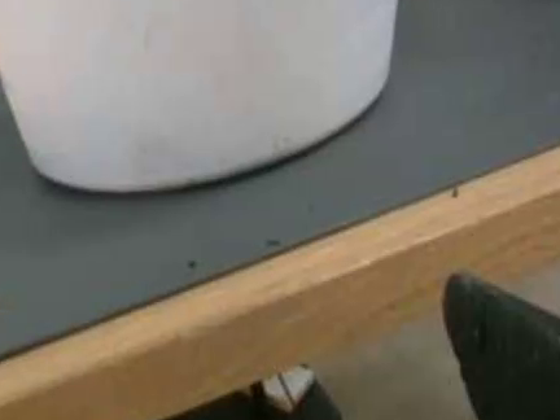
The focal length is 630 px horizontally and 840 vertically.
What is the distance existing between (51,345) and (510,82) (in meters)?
0.220

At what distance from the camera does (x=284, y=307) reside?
20.9 cm

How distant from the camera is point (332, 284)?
0.700 feet

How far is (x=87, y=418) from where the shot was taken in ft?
0.626

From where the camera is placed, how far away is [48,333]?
0.650ft

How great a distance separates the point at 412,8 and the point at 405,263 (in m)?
0.234

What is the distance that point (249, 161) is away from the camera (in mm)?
265

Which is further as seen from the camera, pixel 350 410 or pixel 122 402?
pixel 350 410

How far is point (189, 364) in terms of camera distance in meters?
0.201

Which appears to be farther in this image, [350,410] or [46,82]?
[350,410]

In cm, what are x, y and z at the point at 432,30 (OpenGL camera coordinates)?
(8.2, 7.5, -38.7)

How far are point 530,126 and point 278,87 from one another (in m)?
0.099

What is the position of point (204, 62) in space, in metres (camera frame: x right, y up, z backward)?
(-0.029, 0.042, -0.241)

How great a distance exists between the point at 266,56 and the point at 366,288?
3.07 inches

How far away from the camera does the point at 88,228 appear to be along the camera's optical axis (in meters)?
0.254

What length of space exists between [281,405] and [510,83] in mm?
1025

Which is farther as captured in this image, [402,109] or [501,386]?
[402,109]

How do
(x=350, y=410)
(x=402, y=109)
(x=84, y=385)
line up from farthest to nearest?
(x=350, y=410) → (x=402, y=109) → (x=84, y=385)

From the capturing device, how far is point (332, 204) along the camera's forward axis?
244 mm

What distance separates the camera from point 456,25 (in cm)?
38.4

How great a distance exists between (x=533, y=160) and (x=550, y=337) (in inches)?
6.34

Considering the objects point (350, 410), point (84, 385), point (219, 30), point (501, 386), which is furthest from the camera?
point (350, 410)

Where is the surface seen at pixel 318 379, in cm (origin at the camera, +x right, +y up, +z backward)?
(8.1, -28.5, -143.5)
